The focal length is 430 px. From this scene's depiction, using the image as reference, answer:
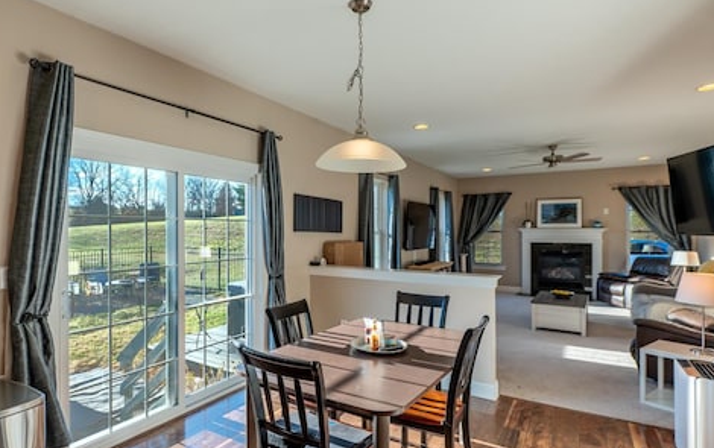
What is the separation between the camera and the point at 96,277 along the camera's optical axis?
2672mm

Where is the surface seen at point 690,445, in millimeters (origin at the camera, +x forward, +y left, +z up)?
(2560, -1941, -1305)

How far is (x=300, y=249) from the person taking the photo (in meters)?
4.47

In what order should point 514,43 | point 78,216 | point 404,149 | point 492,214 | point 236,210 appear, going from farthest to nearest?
1. point 492,214
2. point 404,149
3. point 236,210
4. point 514,43
5. point 78,216

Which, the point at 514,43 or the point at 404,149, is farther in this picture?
the point at 404,149

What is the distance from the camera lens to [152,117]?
298 cm

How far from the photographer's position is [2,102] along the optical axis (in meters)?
2.19

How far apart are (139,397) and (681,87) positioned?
202 inches

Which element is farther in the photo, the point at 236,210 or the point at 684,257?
the point at 684,257

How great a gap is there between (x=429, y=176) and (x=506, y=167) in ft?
5.12

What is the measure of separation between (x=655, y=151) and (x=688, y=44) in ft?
15.7

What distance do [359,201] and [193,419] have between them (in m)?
3.40

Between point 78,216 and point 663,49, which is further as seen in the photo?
point 663,49

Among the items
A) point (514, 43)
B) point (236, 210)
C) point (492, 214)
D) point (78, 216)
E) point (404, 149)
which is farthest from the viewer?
point (492, 214)

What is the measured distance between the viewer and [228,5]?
8.10 ft

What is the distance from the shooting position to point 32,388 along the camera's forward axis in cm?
211

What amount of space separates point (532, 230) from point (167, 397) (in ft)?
27.3

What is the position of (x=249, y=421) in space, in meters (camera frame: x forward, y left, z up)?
(2.08, 0.55, -1.00)

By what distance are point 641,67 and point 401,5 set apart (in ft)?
7.10

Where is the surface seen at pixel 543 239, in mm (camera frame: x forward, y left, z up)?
(9421, -3925, -355)

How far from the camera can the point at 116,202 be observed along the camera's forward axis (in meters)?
2.80

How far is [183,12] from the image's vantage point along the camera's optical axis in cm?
254

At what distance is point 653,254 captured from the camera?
8845 mm
